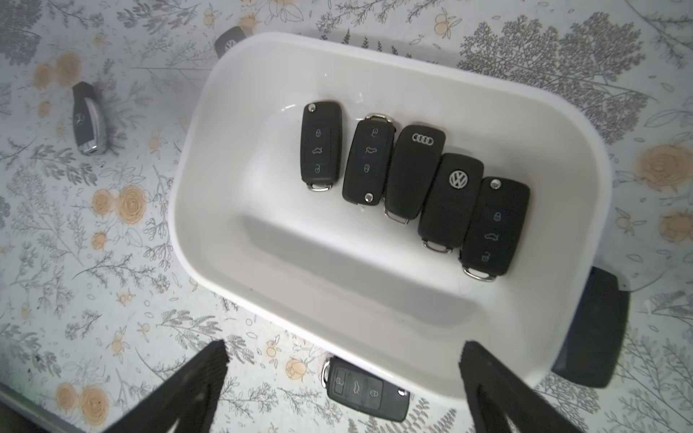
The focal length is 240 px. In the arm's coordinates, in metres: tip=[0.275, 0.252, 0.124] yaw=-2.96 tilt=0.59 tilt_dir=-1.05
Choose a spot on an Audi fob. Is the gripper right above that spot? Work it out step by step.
Audi fob: pixel (492, 238)
Spot straight below the gripper: (372, 295)
Offset right in the picture ~ 0.084 m
Offset up in the picture ~ 0.044 m
Picture right, in the arm's axes = (cos(yaw), sin(yaw)) = (cos(-2.96), sin(-2.96)) = (-0.984, -0.181)
Picture up, in the arm's axes = (-sin(yaw), cos(yaw)) = (0.181, -0.984)
Move = offset right * picture right + offset up * picture up = 0.084 * (-0.984, -0.181) + 0.044 * (0.181, -0.984) = (-0.075, -0.058) m
Target = tip + move = (0.275, 0.252) + (-0.075, -0.058) = (0.200, 0.194) m
Length of the move = sqrt((-0.075)**2 + (-0.058)**2) = 0.095 m
Lined up (within 0.02 m)? 0.095 >= 0.02, so no
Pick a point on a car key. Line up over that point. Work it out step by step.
Car key: pixel (374, 136)
Spot straight below the gripper: (372, 295)
Offset right in the picture ~ 0.004 m
Offset up in the picture ~ 0.117 m
Picture right, in the arm's axes = (cos(yaw), sin(yaw)) = (cos(-2.96), sin(-2.96)) = (-0.984, -0.181)
Picture up, in the arm's axes = (-sin(yaw), cos(yaw)) = (0.181, -0.984)
Move = offset right * picture right + offset up * picture up = 0.004 * (-0.984, -0.181) + 0.117 * (0.181, -0.984) = (0.017, -0.116) m
Target = tip + move = (0.275, 0.252) + (0.017, -0.116) = (0.292, 0.136) m
Length of the move = sqrt(0.017**2 + (-0.116)**2) = 0.117 m
Lined up before moving (within 0.02 m)? 0.117 >= 0.02, so no
